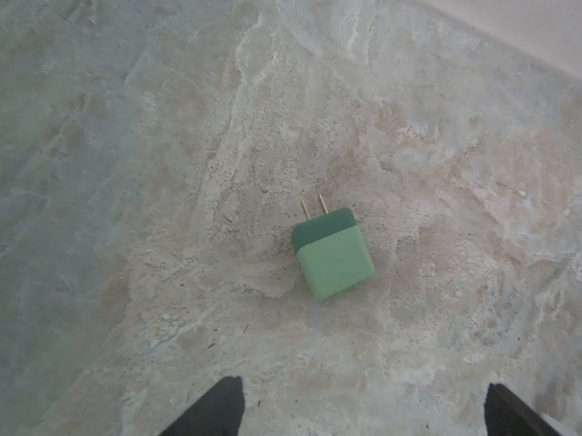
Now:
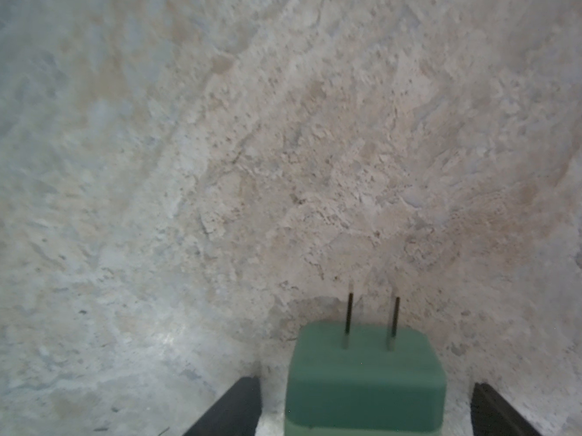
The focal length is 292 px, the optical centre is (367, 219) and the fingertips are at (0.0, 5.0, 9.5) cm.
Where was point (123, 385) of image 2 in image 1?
[215, 313]
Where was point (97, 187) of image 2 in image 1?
[172, 223]
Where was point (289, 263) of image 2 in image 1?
[272, 218]
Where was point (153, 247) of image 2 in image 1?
[207, 238]
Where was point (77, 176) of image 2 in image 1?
[161, 222]
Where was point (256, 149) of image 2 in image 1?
[238, 179]
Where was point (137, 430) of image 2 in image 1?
[231, 335]
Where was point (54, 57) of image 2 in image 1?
[136, 179]
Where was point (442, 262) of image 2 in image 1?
[334, 190]
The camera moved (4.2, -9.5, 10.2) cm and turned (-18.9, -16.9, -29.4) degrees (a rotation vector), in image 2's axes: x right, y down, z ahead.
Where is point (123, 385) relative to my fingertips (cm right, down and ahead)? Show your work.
Match in image 1: (215, 313)
Lens distortion: small
Without the rotation = (215, 313) rotated by (18.9, 16.9, 29.4) degrees = (311, 157)
Disparity in y = 157 - 385 = -228 px
Pixels from centre = 157 - 219 = -62 px
Depth = (focal length * move down - pixels from centre * move ahead) / disparity = (292 * (-9.5) - (-62) * 10.2) / (-228) = (-2774 - (-632.4)) / (-228) = -2141.6 / (-228) = 9.4 cm
Right of the camera ~ -7.9 cm
Down from the camera ~ 5.0 cm
Offset = (right, down, depth) - fingertips = (-7.9, 5.0, 9.4) - (0.0, 5.0, 9.5) = (-7.9, 0.0, -0.1) cm
Is that point where the fingertips would close? no
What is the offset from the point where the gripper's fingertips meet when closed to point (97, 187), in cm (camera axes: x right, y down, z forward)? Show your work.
Match in image 1: (172, 223)
Lens distortion: small
Without the rotation = (172, 223) rotated by (18.9, 16.9, 29.4) degrees = (309, 59)
Disparity in x = 309 - 97 = 212 px
Pixels from centre = 309 - 367 = -58 px
Depth = (focal length * move right - pixels from centre * move ahead) / disparity = (292 * 4.2 - (-58) * 10.2) / 212 = (1226.4 - (-591.6)) / 212 = 1818 / 212 = 8.6 cm
Right of the camera = (x - centre x) * depth / focal length = (97 - 367) * 8.6 / 292 = -8.0 cm
Down from the camera = (y - centre y) * depth / focal length = (187 - 219) * 8.6 / 292 = -0.9 cm
Offset = (right, down, depth) - fingertips = (-8.0, -0.9, 8.6) - (0.0, 5.0, 9.5) = (-8.0, -5.9, -0.9) cm
Is that point where the fingertips would close? no
